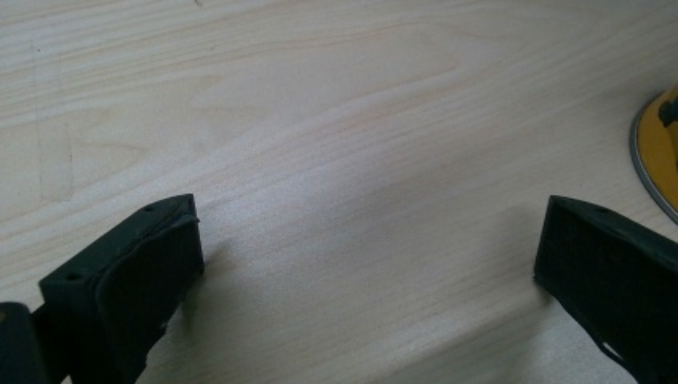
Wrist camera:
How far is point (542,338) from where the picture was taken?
0.091 m.
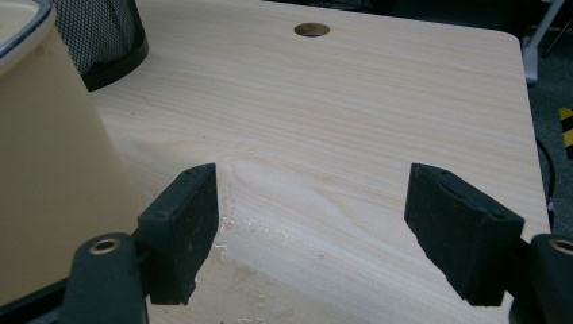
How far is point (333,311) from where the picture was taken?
0.153 m.
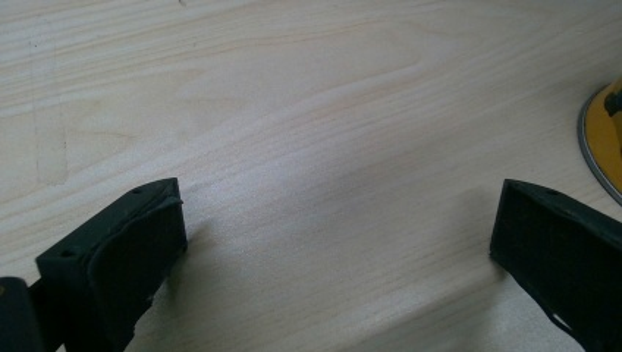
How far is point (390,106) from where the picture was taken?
0.123 m.
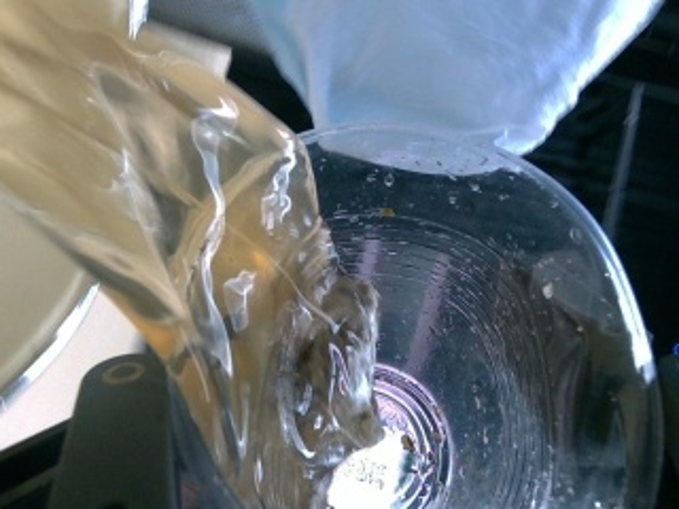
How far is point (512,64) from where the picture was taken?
0.194 m.
